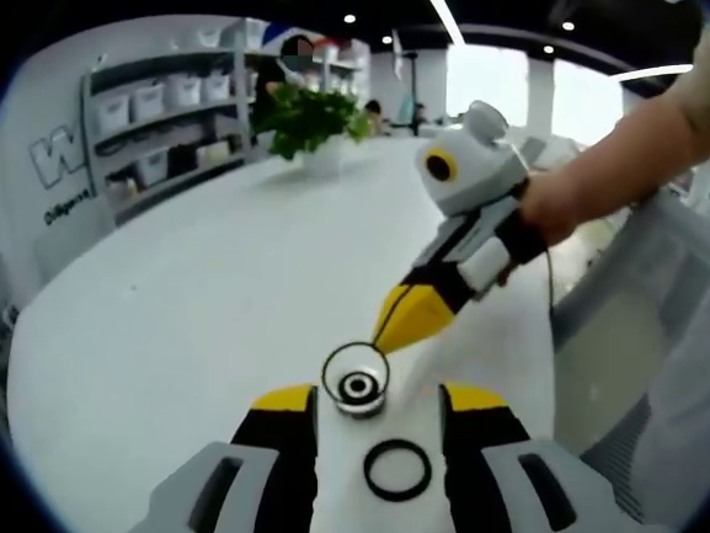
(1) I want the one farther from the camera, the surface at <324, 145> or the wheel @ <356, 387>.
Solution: surface at <324, 145>
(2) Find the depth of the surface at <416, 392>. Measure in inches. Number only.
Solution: 7.5
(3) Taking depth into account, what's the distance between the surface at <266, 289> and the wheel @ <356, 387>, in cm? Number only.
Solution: 18.8
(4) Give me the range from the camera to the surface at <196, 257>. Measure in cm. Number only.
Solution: 40.7
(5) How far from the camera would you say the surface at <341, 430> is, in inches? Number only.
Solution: 6.6
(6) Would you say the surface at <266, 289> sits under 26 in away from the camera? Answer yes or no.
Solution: Yes.
